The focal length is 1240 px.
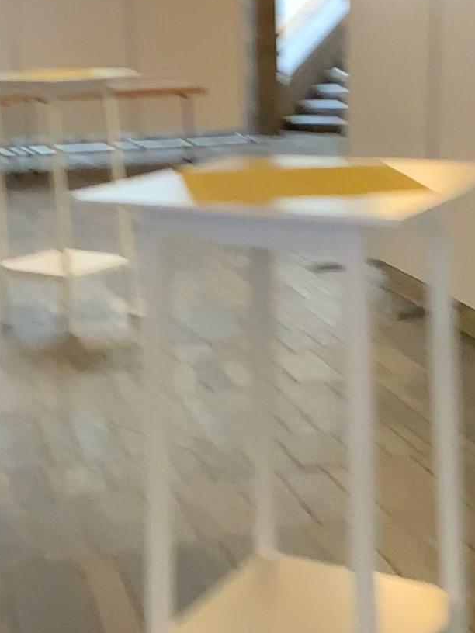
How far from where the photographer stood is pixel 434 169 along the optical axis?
2.19 meters

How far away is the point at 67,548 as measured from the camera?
3.54 meters

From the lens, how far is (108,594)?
3236mm

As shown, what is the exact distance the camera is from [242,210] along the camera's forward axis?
208 centimetres

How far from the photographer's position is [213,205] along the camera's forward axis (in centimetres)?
217

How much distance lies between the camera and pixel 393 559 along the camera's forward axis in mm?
3203

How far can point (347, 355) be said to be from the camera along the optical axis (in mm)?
2092
